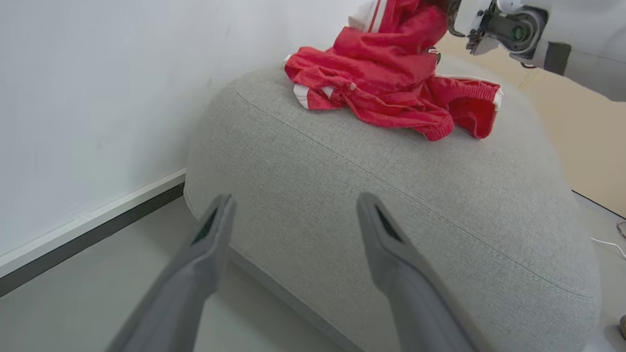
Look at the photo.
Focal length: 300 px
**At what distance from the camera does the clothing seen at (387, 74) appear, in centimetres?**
Looks like 38.2cm.

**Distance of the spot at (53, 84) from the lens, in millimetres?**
Approximately 322mm.

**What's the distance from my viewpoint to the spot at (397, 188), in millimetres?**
About 345mm from the camera.

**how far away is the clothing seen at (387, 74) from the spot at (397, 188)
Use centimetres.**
approx 14.5cm

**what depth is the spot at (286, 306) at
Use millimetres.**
Approximately 536mm.

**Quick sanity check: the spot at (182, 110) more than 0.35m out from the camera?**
Yes.

